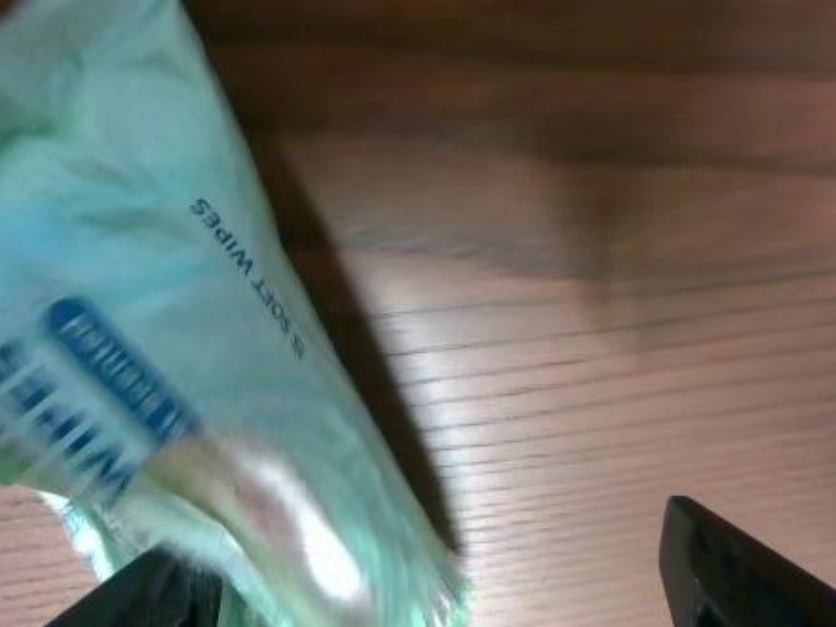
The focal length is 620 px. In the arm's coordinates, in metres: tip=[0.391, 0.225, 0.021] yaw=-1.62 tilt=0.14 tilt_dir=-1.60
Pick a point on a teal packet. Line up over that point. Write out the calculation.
Teal packet: at (75, 344)
Going straight down, the gripper lands at: (401, 453)
Error right in the image ≈ -0.036 m
Error up in the image ≈ 0.044 m
Image right, in the arm's axes = (cos(yaw), sin(yaw)) = (cos(-1.62), sin(-1.62)) = (-0.049, -0.999)
Image up, in the arm's axes = (-sin(yaw), cos(yaw)) = (0.999, -0.049)
Move = error right × image right + error up × image up = -0.036 × (-0.049, -0.999) + 0.044 × (0.999, -0.049) = (0.046, 0.034) m
Target = tip + move = (0.391, 0.225) + (0.046, 0.034) = (0.437, 0.259) m
Distance to move = √(0.046² + 0.034²) = 0.057 m
Lined up already (within 0.02 m)? 0.057 ≥ 0.02, so no
